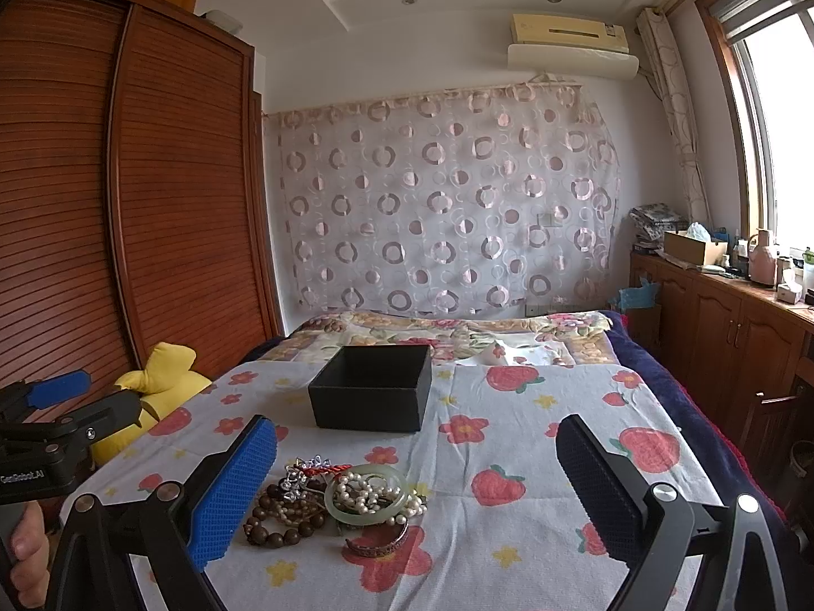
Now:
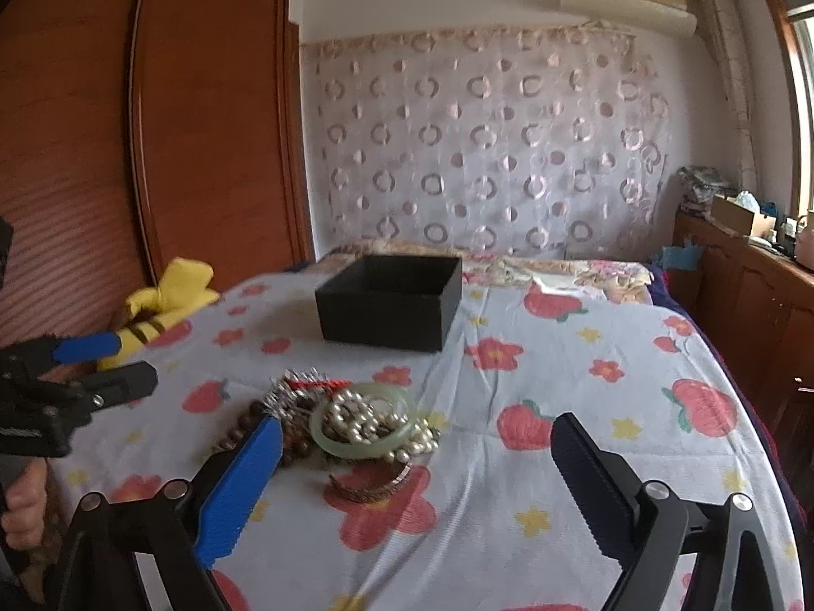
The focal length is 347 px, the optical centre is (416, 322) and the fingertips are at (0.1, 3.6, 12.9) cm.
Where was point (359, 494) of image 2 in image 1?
[371, 551]
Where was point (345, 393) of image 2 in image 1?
[348, 475]
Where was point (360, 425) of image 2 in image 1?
[364, 499]
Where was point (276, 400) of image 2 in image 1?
[291, 484]
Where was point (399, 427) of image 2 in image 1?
[396, 498]
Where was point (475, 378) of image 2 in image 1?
[450, 452]
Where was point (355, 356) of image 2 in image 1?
[346, 439]
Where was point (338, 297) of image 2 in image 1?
[328, 391]
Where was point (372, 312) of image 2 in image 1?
[358, 403]
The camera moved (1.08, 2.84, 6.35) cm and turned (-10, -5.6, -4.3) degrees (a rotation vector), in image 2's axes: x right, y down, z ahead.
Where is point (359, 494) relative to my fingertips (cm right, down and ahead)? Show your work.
Match in image 1: (371, 551)
Lens distortion: too large to triangulate
Depth ≈ 18.2 cm
Right of the camera ≈ -3.3 cm
Down from the camera ≈ 10.0 cm
From the fingertips = (right, down, depth) − fingertips = (-3.3, 10.0, 18.2) − (0.1, 3.6, 12.9) = (-3.4, 6.4, 5.3) cm
Between the fingers? no
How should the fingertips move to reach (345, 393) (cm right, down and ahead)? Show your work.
Match in image 1: (348, 475)
Lens distortion: too large to triangulate
Depth ≈ 23.6 cm
Right of the camera ≈ -5.0 cm
Down from the camera ≈ 5.0 cm
From the fingertips = (right, down, depth) − fingertips = (-5.0, 5.0, 23.6) − (0.1, 3.6, 12.9) = (-5.1, 1.4, 10.7) cm
Between the fingers? no
